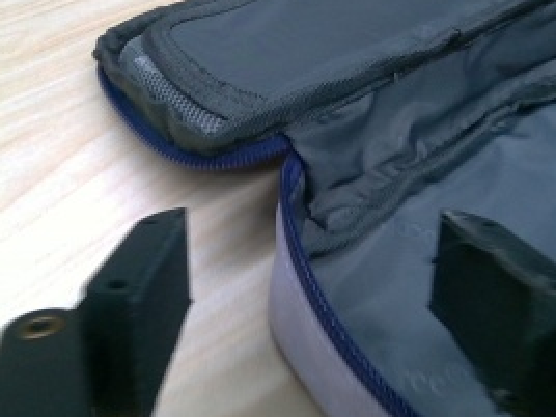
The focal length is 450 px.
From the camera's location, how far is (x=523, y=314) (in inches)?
2.79

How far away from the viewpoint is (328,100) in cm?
13.7

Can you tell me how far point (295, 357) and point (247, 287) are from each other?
28mm

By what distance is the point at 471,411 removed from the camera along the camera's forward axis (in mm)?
117

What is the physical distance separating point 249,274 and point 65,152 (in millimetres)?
80

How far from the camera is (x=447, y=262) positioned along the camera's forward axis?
0.093 metres

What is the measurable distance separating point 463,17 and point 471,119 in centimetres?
3.8

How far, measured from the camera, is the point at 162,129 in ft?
0.470

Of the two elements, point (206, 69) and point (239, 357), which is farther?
point (206, 69)

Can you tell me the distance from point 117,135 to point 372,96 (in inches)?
3.62

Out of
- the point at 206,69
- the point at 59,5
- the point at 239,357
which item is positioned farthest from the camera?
the point at 59,5

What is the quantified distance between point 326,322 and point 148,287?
0.138 feet

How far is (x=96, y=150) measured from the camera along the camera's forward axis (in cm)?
16.1

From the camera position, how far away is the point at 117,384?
0.231 ft

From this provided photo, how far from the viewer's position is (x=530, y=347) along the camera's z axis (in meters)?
0.070

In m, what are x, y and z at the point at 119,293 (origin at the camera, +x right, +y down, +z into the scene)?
(-0.024, 0.013, 0.068)

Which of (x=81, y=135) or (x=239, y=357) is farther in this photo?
(x=81, y=135)

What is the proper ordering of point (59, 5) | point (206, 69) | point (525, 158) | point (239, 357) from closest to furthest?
point (239, 357)
point (206, 69)
point (525, 158)
point (59, 5)

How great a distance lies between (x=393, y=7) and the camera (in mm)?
166

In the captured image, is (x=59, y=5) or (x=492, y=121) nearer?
(x=492, y=121)

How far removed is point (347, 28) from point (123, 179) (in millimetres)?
95

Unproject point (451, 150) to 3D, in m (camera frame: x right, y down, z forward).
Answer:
(0.064, -0.021, 0.167)

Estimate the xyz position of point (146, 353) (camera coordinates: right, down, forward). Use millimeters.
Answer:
(-21, 24, 72)
